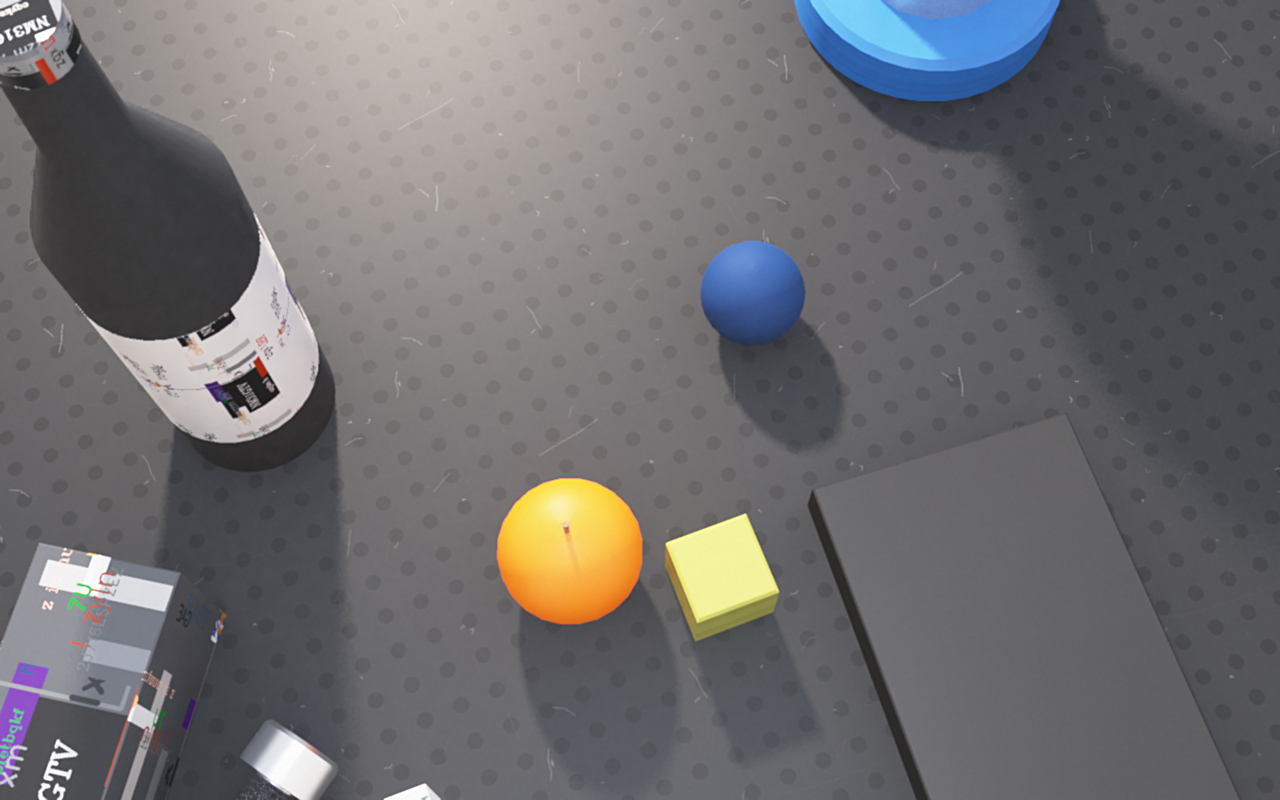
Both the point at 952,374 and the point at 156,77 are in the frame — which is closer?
the point at 952,374

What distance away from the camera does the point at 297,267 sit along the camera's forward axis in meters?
0.752

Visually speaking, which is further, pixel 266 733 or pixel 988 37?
pixel 988 37

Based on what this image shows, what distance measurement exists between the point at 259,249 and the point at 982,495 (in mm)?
332

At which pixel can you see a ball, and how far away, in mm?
(752,293), 692 mm

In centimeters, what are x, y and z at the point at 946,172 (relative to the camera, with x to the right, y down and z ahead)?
(15.7, -11.7, 77.0)

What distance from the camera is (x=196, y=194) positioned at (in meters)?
0.533

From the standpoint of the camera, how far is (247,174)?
77.2cm

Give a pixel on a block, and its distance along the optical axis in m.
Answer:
(720, 577), 0.651 m

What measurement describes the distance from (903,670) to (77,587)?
1.140ft

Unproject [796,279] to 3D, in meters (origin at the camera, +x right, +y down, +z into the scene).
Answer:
(0.073, -0.056, 0.702)

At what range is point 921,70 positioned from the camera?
0.757 metres

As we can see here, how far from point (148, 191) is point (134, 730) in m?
0.223

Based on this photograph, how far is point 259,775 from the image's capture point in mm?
632

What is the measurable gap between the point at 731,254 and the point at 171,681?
0.312 m

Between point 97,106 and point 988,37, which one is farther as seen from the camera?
point 988,37

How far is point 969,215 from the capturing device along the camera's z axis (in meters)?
0.760

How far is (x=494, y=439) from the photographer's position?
71.6 cm

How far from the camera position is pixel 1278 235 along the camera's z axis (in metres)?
0.755
